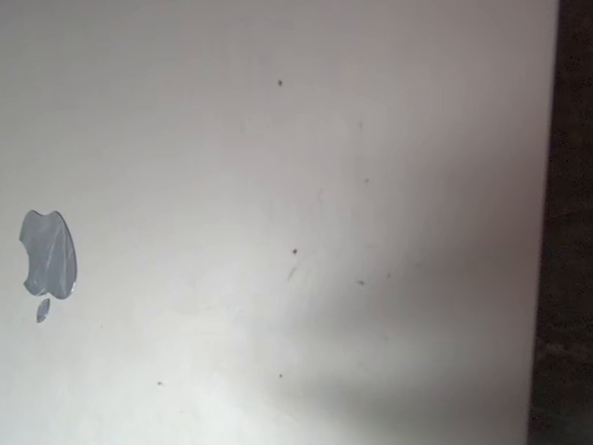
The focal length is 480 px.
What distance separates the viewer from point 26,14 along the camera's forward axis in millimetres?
170

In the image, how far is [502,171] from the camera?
9.6 centimetres

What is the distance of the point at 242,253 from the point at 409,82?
0.183ft

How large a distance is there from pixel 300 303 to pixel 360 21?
0.061m

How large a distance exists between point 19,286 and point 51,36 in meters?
0.084

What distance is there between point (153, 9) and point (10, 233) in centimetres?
9.8

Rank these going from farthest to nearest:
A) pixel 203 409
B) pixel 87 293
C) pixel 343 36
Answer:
pixel 87 293 > pixel 203 409 > pixel 343 36

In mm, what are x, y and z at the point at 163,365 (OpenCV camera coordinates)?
(-41, 41, 142)

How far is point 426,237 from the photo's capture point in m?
0.103

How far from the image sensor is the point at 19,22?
0.173m

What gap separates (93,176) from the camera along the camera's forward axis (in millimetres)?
156

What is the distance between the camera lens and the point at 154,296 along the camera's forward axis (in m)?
0.143

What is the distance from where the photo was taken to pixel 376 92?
109 mm

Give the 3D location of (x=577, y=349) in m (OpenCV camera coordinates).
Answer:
(0.083, 0.036, 0.141)

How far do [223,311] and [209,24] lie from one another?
71 mm

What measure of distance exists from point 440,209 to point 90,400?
13.1 centimetres

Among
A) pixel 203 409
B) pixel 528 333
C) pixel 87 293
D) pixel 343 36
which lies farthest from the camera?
pixel 87 293

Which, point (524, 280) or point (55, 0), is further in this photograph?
point (55, 0)

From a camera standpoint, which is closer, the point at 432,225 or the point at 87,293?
the point at 432,225

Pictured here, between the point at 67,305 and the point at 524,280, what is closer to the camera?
the point at 524,280

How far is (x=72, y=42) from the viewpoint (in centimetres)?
15.9

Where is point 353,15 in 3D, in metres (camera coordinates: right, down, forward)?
(0.012, -0.041, 0.111)

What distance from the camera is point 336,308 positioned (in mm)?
113
